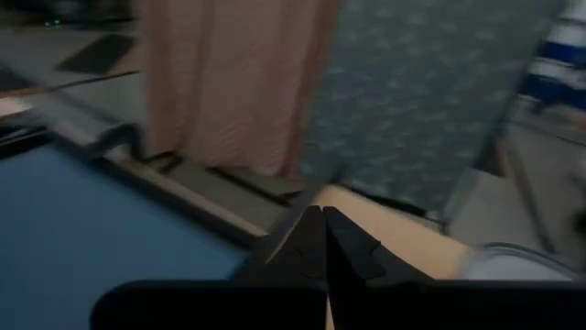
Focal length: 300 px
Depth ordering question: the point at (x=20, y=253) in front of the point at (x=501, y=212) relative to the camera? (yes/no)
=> Yes
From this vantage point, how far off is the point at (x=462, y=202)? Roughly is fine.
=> 2.1 m
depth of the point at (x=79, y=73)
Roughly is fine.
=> 2.5 m
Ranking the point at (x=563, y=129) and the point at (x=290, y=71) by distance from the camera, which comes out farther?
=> The point at (x=563, y=129)
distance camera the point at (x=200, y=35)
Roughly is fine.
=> 1.4 m
